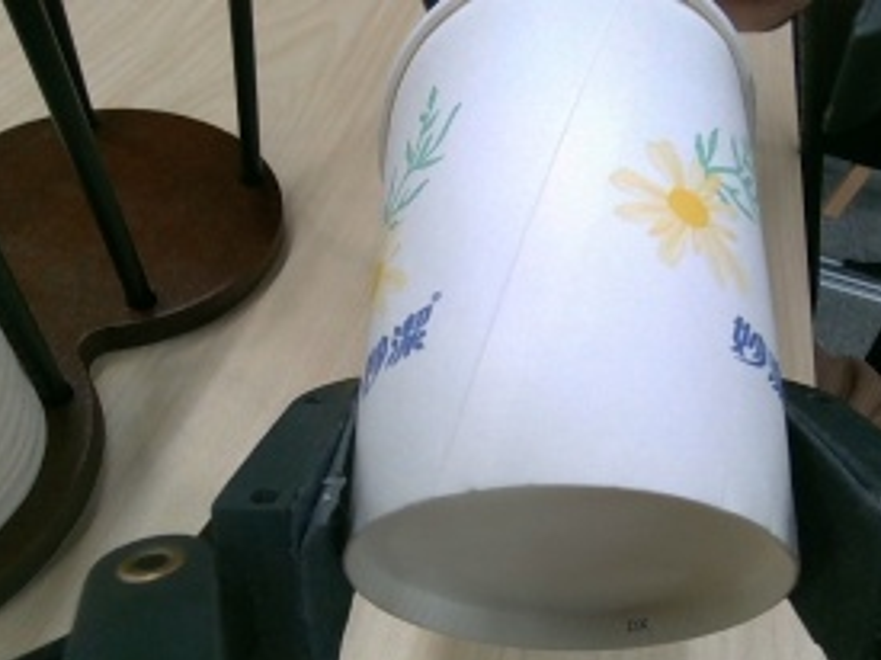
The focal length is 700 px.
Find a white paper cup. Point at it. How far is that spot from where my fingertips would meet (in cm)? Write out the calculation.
Where the fingertips would meet: at (553, 431), depth ≈ 11.4 cm
White paper cup: at (571, 523), depth ≈ 6.4 cm
Ahead = object depth − fingertip depth = 6.4 − 11.4 = -5.0 cm
Right of the fingertips ≈ -0.2 cm
Down from the fingertips ≈ 0.5 cm
Total distance = √(ahead² + right² + down²) = √((-5.0)² + (-0.2)² + 0.5²) = 5.0 cm
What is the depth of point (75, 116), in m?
0.154
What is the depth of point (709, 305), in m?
0.069
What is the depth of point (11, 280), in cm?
14.9
